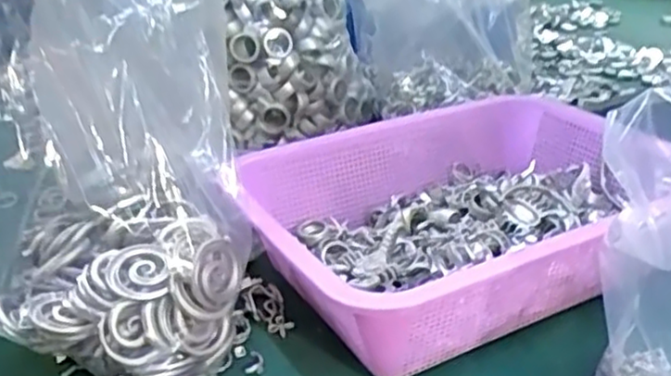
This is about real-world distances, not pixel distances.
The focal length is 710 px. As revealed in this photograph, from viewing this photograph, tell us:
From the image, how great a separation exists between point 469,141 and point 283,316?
0.762ft

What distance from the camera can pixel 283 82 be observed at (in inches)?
24.87

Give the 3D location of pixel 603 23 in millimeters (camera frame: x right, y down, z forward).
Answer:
(416, -255, 1095)

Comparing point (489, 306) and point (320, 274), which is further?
point (489, 306)

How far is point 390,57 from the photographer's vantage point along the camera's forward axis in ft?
2.205

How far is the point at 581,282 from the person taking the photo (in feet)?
1.463

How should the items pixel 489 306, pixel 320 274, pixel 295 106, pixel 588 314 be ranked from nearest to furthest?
pixel 320 274 < pixel 489 306 < pixel 588 314 < pixel 295 106

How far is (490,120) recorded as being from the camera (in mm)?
603

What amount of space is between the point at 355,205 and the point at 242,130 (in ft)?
0.478

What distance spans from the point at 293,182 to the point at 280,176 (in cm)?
1.2

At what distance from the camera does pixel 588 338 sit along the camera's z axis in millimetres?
441

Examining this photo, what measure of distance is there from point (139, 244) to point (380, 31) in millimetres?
328

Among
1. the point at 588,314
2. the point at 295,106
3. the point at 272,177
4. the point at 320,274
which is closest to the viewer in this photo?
the point at 320,274

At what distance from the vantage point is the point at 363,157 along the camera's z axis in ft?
1.819

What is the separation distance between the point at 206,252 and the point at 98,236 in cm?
10.8

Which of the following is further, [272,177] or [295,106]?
[295,106]

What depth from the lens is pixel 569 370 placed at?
0.408 metres

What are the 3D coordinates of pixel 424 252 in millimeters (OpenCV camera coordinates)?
(60, 44, 484)

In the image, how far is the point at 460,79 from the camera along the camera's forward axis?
0.655 m

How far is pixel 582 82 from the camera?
864mm

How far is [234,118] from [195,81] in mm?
196

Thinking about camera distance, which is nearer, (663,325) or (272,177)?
(663,325)

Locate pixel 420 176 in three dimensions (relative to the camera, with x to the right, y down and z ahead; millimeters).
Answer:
(69, -10, 582)
